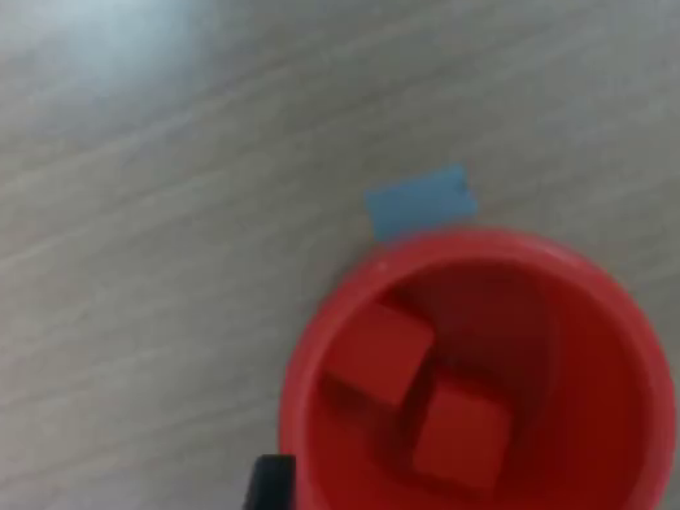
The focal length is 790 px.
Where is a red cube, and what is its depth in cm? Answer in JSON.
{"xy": [376, 356], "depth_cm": 23.4}
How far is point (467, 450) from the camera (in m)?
0.238
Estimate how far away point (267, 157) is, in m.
0.255
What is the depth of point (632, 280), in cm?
26.3
